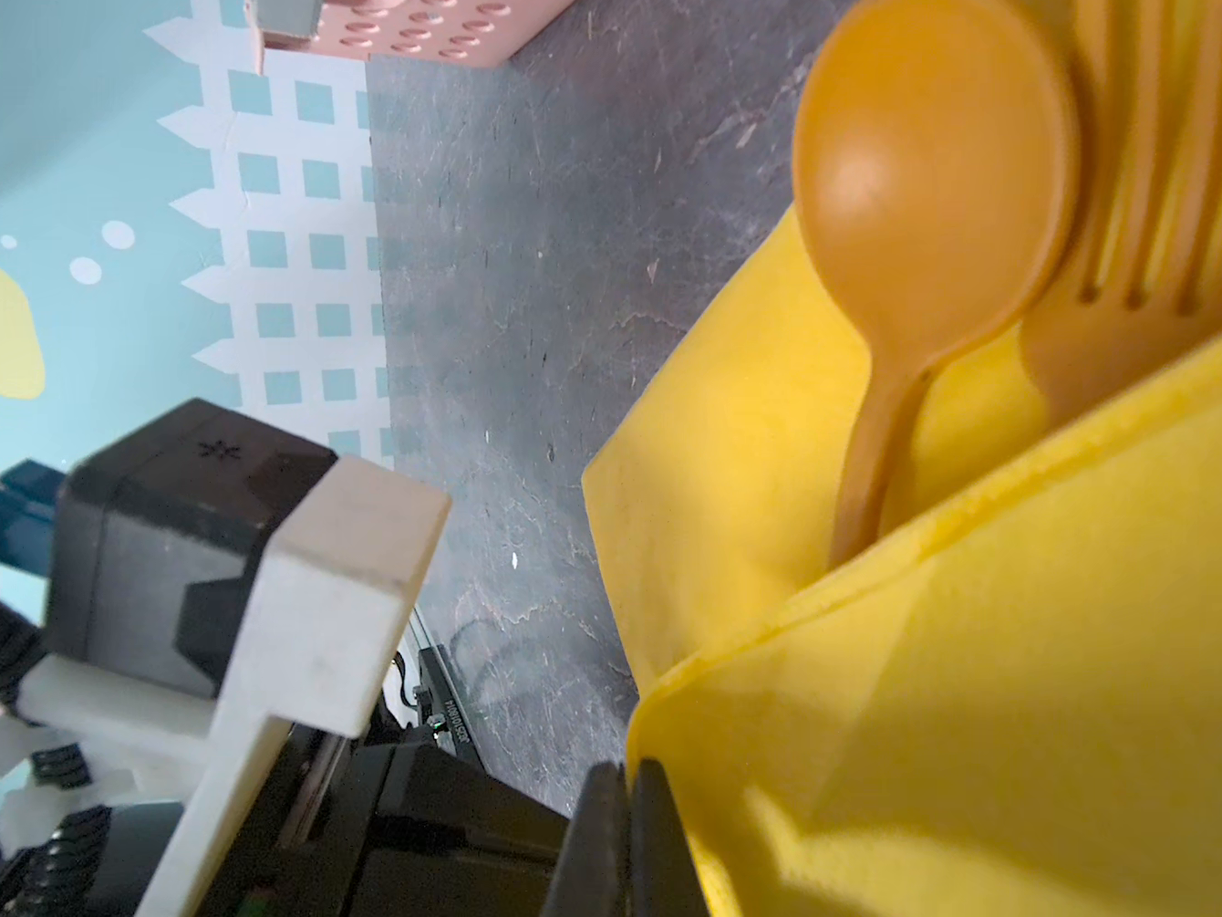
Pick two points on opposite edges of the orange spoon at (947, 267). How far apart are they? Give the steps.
Real size ≈ 3.1 cm
Endpoints: (813, 267), (1053, 267)
Size in the image = 1053 - 813 = 240 px
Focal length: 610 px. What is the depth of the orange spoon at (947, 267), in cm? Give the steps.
Distance from the camera = focal length × real size / size in the image = 610 × 3.1 / 240 = 7.9 cm
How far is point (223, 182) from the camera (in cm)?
53.6
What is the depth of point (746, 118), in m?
0.123
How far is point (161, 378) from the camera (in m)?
0.548
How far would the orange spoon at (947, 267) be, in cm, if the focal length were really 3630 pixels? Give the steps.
Distance from the camera = focal length × real size / size in the image = 3630 × 3.1 / 240 = 46.9 cm
